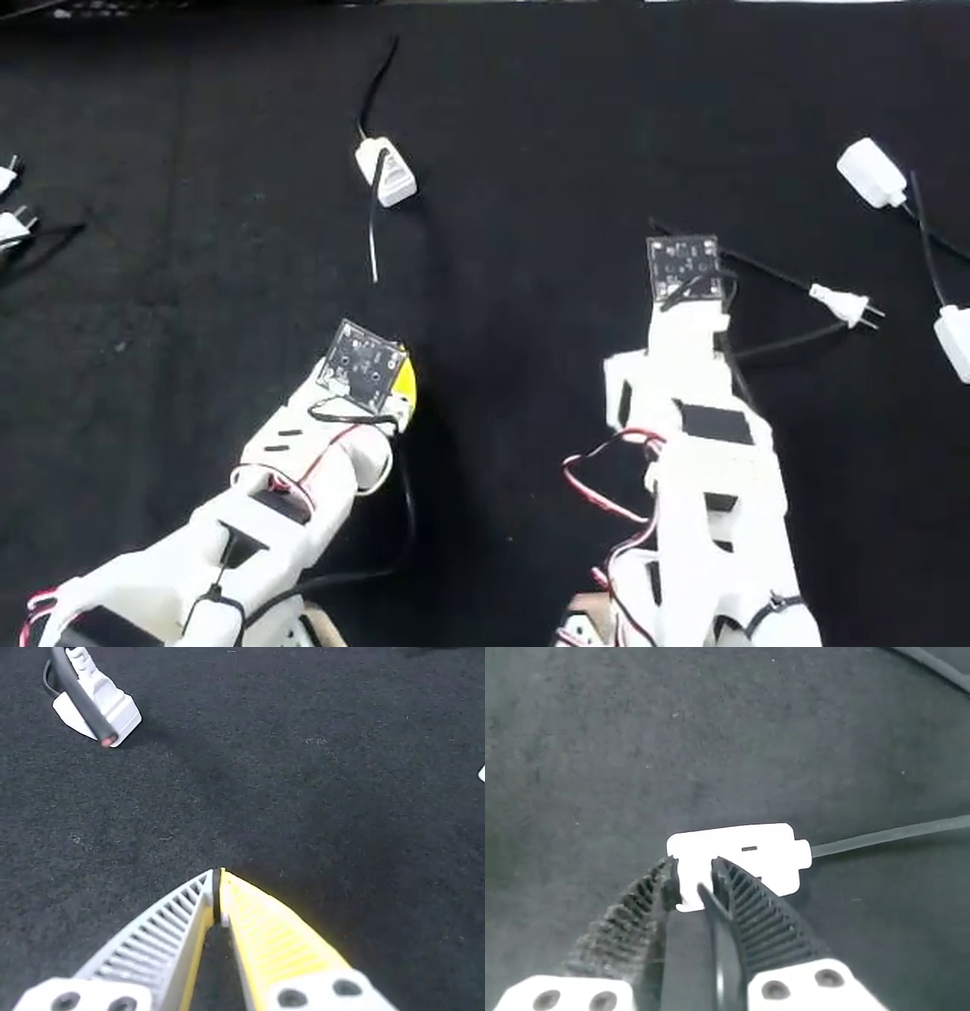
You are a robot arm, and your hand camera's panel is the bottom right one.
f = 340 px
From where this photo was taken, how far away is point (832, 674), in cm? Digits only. 14.1
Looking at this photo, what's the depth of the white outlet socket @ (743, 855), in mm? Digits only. 134
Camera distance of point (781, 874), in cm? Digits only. 13.2
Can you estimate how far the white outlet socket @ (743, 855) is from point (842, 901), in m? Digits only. 0.045
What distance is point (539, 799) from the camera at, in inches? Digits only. 5.5
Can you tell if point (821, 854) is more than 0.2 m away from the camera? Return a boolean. false
